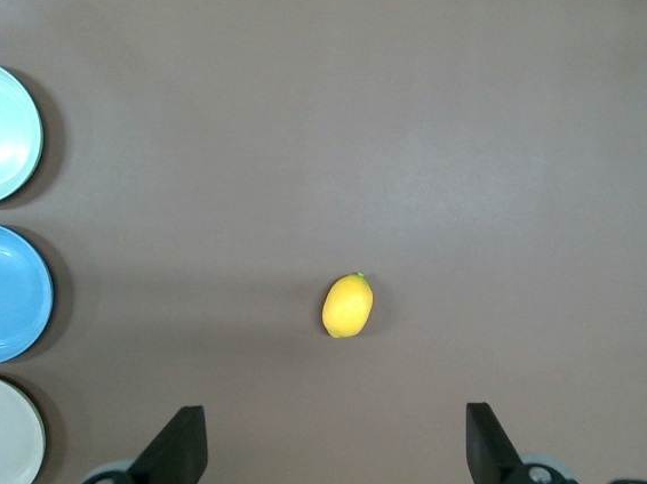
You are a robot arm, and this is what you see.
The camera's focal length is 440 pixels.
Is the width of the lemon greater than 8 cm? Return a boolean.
false
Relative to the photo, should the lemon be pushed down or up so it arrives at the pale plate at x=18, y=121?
up
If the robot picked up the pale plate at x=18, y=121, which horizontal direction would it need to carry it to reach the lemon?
right
